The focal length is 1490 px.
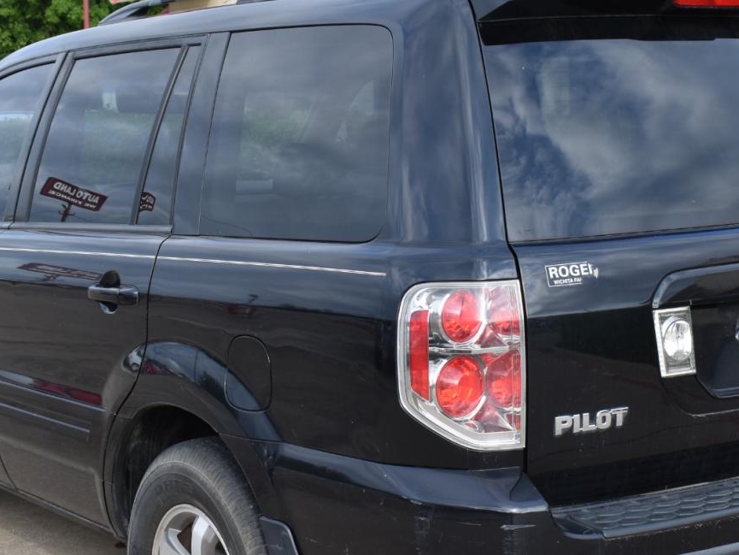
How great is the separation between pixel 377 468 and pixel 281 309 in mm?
506

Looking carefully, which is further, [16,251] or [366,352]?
[16,251]

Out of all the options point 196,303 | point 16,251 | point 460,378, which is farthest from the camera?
point 16,251

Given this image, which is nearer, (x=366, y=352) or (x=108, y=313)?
(x=366, y=352)

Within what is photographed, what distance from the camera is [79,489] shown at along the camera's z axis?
4.63m

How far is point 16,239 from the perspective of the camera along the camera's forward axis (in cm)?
487

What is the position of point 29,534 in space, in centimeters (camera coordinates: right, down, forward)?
(-141, 107, 615)

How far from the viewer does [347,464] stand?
341 cm

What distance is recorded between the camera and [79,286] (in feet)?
14.5

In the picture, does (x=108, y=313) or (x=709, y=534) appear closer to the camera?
(x=709, y=534)

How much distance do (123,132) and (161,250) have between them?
1.80 ft

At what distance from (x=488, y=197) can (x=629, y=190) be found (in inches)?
15.6

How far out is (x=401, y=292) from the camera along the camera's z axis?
332 cm

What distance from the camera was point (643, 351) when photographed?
3408 millimetres

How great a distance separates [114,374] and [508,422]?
4.70 feet

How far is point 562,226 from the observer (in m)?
3.41

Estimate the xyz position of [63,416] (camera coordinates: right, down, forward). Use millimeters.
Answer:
(-939, 425, 4554)

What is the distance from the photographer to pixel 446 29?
348cm

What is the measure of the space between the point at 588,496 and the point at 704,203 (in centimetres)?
79

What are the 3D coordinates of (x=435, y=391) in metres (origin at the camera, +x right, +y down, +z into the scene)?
(0.14, 0.25, 3.26)

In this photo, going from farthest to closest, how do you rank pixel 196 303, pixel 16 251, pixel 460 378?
pixel 16 251
pixel 196 303
pixel 460 378

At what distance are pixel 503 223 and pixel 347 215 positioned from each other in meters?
0.44

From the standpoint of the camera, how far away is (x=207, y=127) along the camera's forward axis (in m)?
4.13
